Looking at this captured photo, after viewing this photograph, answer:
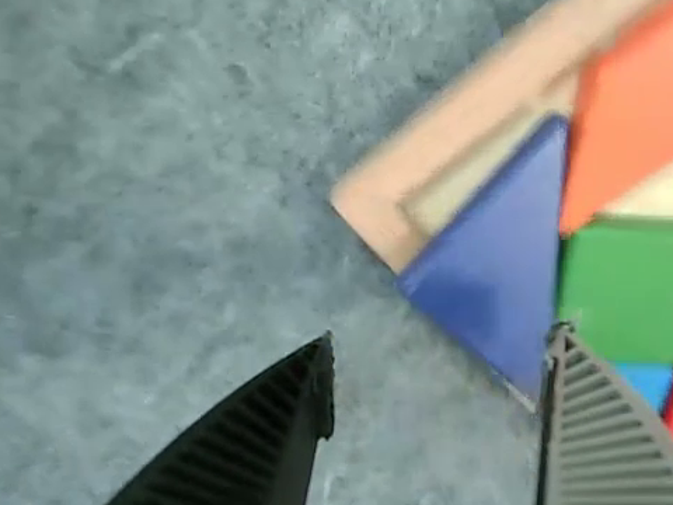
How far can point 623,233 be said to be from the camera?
130mm

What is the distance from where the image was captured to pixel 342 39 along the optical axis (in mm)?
125

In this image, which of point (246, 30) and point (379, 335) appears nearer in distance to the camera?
point (246, 30)

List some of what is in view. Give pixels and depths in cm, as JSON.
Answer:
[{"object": "dark blue triangle", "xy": [495, 264], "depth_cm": 13.3}]

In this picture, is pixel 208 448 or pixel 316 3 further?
pixel 316 3

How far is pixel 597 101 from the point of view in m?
0.119

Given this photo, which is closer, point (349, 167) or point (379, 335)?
point (349, 167)

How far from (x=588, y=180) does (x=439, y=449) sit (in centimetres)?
8.7

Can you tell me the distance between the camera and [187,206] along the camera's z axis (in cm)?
14.2

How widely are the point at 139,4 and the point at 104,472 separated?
0.414 ft

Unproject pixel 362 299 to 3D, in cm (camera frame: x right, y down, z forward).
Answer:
(0.6, 1.1, 15.2)

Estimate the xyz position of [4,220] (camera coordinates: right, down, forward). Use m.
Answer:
(-0.074, -0.007, 0.146)

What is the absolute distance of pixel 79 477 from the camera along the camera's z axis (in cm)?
18.3

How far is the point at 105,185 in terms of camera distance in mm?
141

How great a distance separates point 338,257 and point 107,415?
79mm

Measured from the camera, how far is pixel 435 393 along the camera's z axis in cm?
16.4

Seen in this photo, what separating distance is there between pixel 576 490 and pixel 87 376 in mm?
127

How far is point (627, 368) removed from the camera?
0.148 meters
